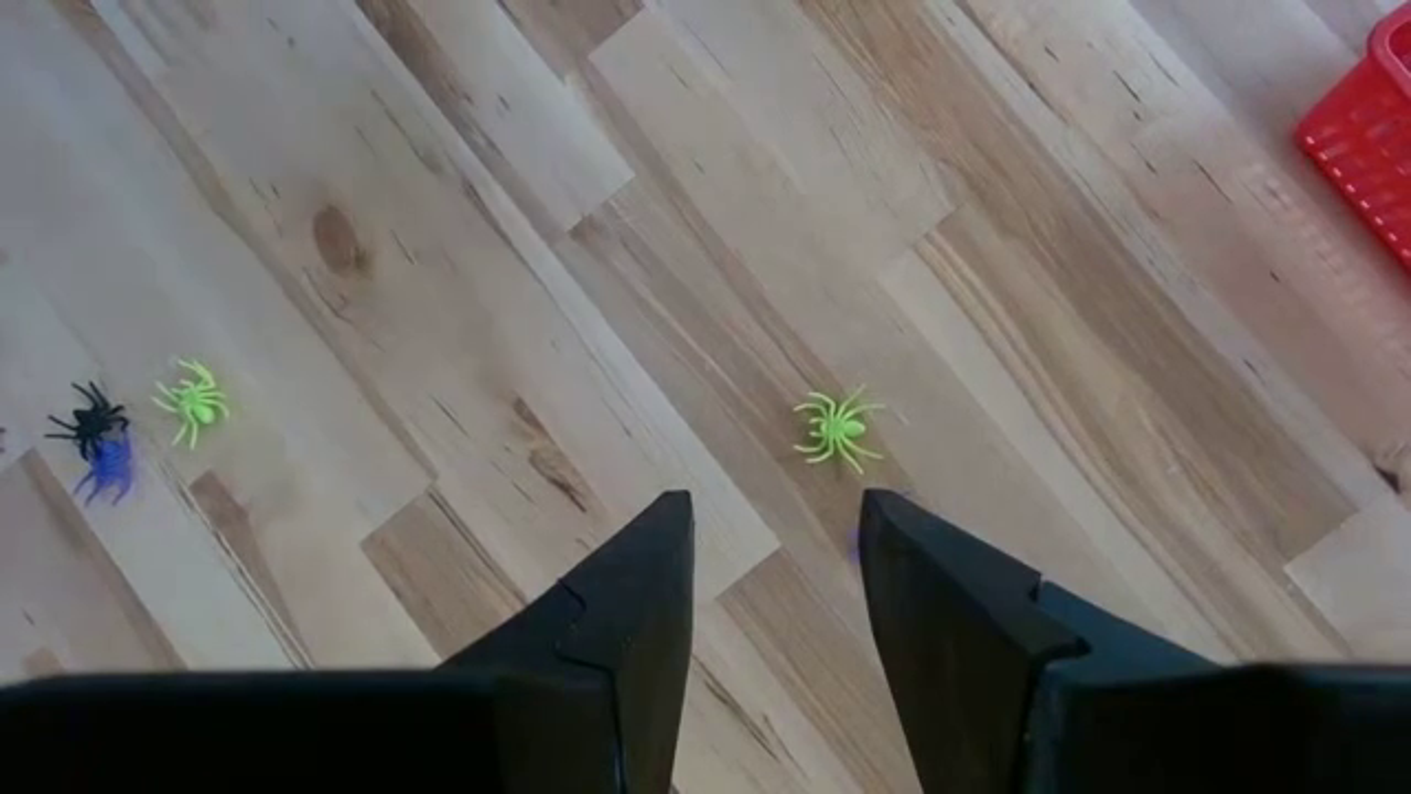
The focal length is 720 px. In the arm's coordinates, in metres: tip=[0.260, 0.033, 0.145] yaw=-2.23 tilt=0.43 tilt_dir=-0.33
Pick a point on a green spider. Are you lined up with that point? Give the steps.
Green spider: at (834, 420)
Spot straight below the gripper: (808, 468)
Offset right in the picture ~ 0.009 m
Offset up in the picture ~ 0.017 m
Picture right, in the arm's axes = (cos(yaw), sin(yaw)) = (cos(-2.23), sin(-2.23)) = (-0.612, -0.790)
Picture up, in the arm's axes = (-sin(yaw), cos(yaw)) = (0.790, -0.612)
Move = offset right * picture right + offset up * picture up = 0.009 * (-0.612, -0.790) + 0.017 * (0.790, -0.612) = (0.008, -0.018) m
Goal = tip + move = (0.260, 0.033) + (0.008, -0.018) = (0.268, 0.015) m
Distance to move = sqrt(0.008**2 + (-0.018)**2) = 0.01970 m
Lined up (within 0.02 m)? 0.01970 < 0.02, so yes
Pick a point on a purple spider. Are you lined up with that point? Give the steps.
Purple spider: at (111, 466)
Spot straight below the gripper: (808, 468)
Offset right in the picture ~ -0.285 m
Offset up in the picture ~ -0.002 m
Picture right, in the arm's axes = (cos(yaw), sin(yaw)) = (cos(-2.23), sin(-2.23)) = (-0.612, -0.790)
Picture up, in the arm's axes = (-sin(yaw), cos(yaw)) = (0.790, -0.612)
Move = offset right * picture right + offset up * picture up = -0.285 * (-0.612, -0.790) + (-0.002) * (0.790, -0.612) = (0.173, 0.226) m
Goal = tip + move = (0.260, 0.033) + (0.173, 0.226) = (0.433, 0.259) m
Distance to move = sqrt(0.173**2 + 0.226**2) = 0.285 m
Lined up (within 0.02 m)? 0.285 >= 0.02, so no
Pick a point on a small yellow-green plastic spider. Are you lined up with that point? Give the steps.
Small yellow-green plastic spider: at (192, 400)
Spot straight below the gripper: (808, 468)
Offset right in the picture ~ -0.248 m
Offset up in the picture ~ 0.024 m
Picture right, in the arm's axes = (cos(yaw), sin(yaw)) = (cos(-2.23), sin(-2.23)) = (-0.612, -0.790)
Picture up, in the arm's axes = (-sin(yaw), cos(yaw)) = (0.790, -0.612)
Move = offset right * picture right + offset up * picture up = -0.248 * (-0.612, -0.790) + 0.024 * (0.790, -0.612) = (0.171, 0.181) m
Goal = tip + move = (0.260, 0.033) + (0.171, 0.181) = (0.431, 0.214) m
Distance to move = sqrt(0.171**2 + 0.181**2) = 0.249 m
Lined up (within 0.02 m)? 0.249 >= 0.02, so no
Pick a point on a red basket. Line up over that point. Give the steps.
Red basket: at (1354, 131)
Spot straight below the gripper: (808, 468)
Offset right in the picture ~ 0.176 m
Offset up in the picture ~ 0.111 m
Picture right, in the arm's axes = (cos(yaw), sin(yaw)) = (cos(-2.23), sin(-2.23)) = (-0.612, -0.790)
Picture up, in the arm's axes = (-sin(yaw), cos(yaw)) = (0.790, -0.612)
Move = offset right * picture right + offset up * picture up = 0.176 * (-0.612, -0.790) + 0.111 * (0.790, -0.612) = (-0.020, -0.207) m
Goal = tip + move = (0.260, 0.033) + (-0.020, -0.207) = (0.240, -0.174) m
Distance to move = sqrt((-0.020)**2 + (-0.207)**2) = 0.208 m
Lined up to begin with (within 0.02 m)? 0.208 >= 0.02, so no
